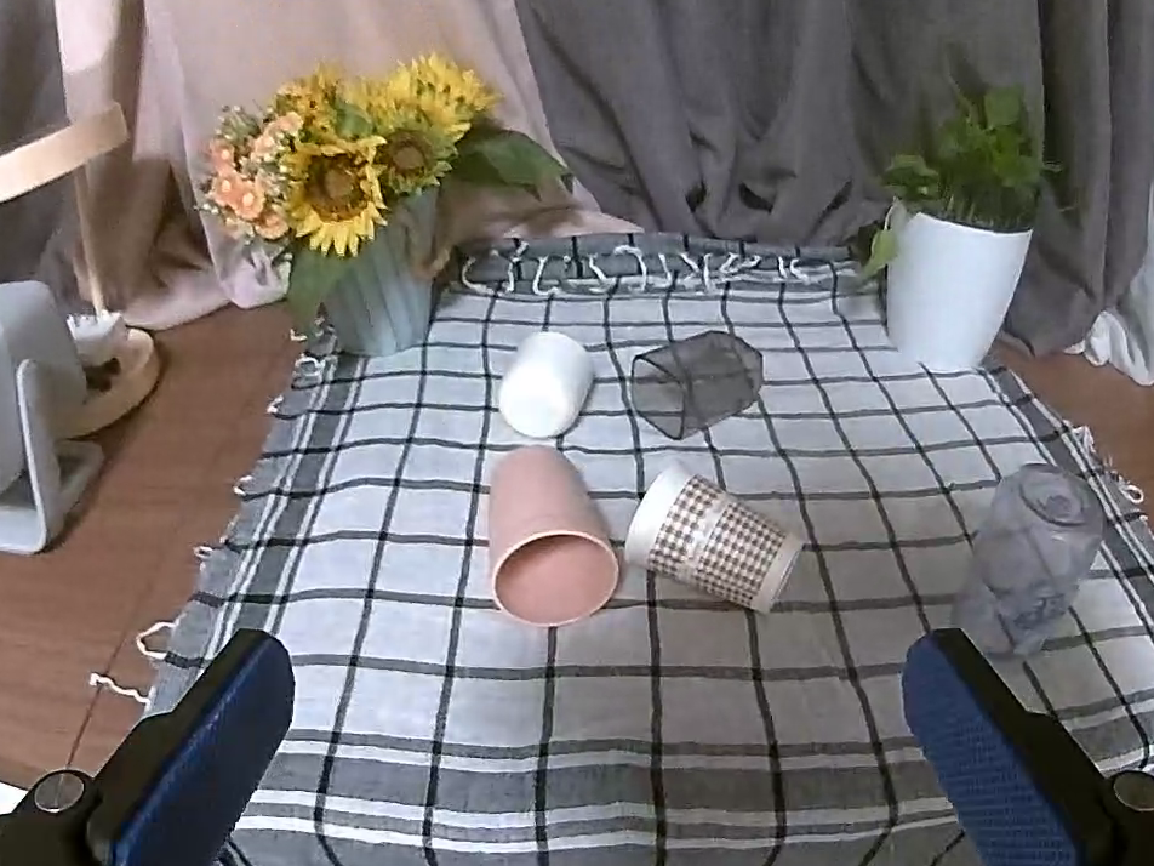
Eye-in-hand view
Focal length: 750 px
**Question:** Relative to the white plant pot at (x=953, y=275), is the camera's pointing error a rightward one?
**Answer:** no

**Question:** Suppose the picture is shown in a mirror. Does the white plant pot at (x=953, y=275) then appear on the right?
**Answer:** no

